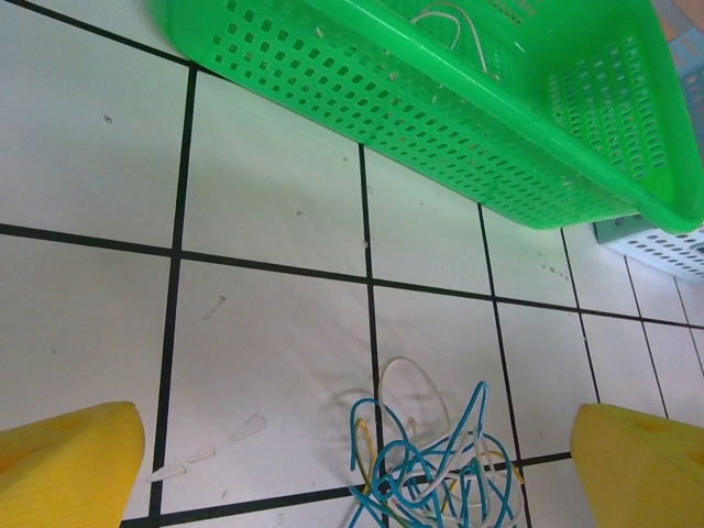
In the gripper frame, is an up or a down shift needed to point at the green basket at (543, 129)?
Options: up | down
up
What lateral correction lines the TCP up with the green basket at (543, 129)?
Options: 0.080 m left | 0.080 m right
0.080 m right
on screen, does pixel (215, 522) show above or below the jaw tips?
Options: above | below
below
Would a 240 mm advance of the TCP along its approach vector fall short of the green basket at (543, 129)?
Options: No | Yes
No
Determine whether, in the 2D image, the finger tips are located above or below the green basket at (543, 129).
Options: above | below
below
